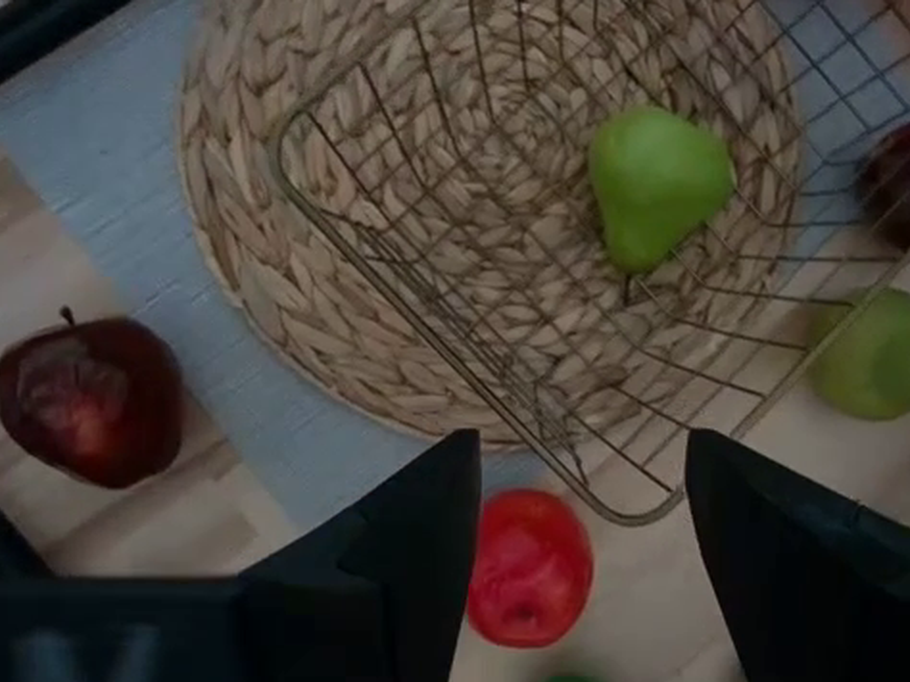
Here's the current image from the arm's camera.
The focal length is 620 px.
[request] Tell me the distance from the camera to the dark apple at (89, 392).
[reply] 28.9 centimeters
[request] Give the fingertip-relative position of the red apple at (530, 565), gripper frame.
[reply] Left by 1.2 centimeters; down by 15.6 centimeters; forward by 16.5 centimeters
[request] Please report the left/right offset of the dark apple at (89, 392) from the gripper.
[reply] Left by 22.0 centimeters
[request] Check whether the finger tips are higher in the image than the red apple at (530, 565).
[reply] Yes
